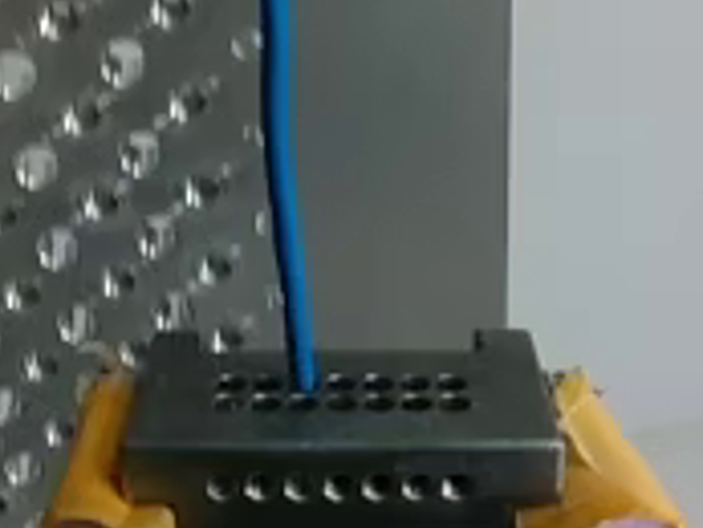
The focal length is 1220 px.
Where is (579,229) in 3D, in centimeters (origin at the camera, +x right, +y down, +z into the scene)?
(18.0, -2.7, 97.2)

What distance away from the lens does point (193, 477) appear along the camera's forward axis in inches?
4.43

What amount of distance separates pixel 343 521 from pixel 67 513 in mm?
25

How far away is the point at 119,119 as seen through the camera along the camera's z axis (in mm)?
228

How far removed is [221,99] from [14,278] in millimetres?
58

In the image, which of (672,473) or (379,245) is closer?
(379,245)

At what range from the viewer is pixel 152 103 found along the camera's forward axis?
227mm

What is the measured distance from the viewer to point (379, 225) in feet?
0.82

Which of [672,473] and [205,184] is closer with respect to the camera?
[205,184]

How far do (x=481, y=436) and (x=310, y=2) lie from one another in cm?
12.5

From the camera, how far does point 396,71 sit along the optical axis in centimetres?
23.0

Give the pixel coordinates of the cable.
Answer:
(274, 91)

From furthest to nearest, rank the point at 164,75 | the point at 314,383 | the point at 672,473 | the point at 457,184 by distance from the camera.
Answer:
the point at 672,473 > the point at 457,184 > the point at 164,75 > the point at 314,383

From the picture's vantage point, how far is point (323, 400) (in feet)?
0.39

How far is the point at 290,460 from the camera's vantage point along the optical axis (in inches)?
4.40

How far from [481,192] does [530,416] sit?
136 mm

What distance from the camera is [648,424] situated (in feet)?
3.80

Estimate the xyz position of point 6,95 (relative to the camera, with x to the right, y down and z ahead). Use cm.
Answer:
(-6.3, -3.1, 22.2)
